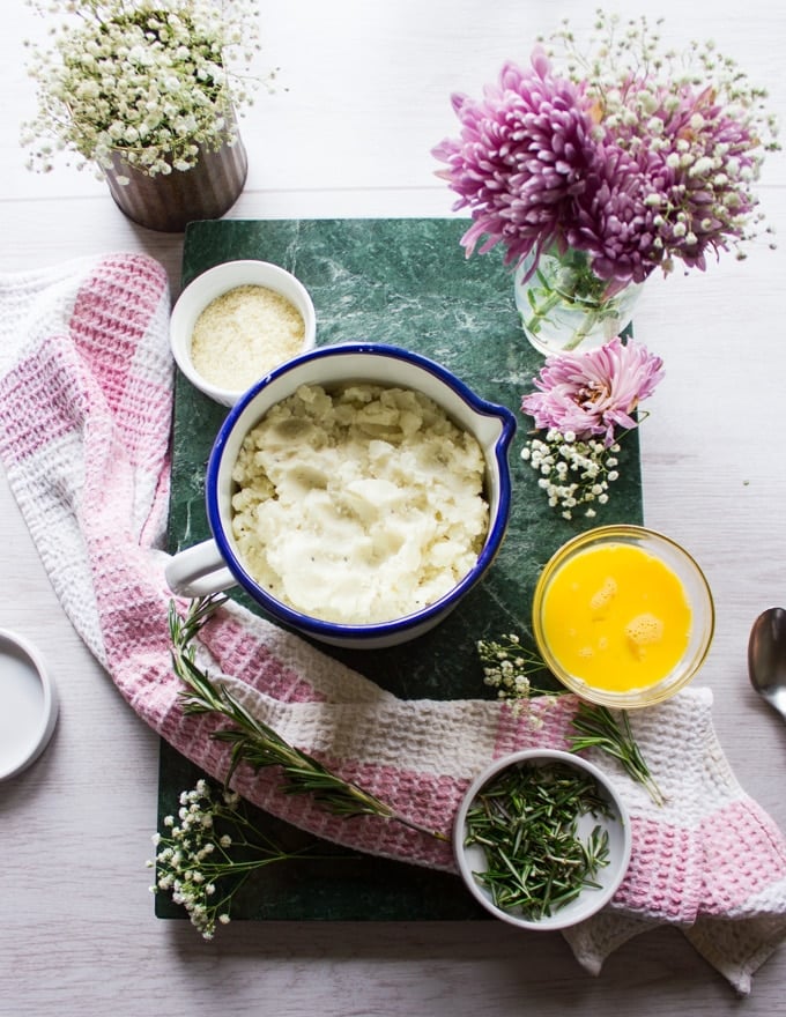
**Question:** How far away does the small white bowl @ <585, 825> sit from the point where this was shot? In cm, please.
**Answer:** 73.2 cm or so.

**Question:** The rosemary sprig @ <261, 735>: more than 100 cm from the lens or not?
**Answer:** Nope.

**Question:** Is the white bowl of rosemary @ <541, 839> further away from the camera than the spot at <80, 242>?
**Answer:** Nope.

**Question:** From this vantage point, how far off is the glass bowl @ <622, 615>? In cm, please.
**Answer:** It's about 74.0 cm away.

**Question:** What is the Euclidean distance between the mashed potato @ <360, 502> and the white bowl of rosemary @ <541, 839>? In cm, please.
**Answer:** It comes to 19.4 cm.

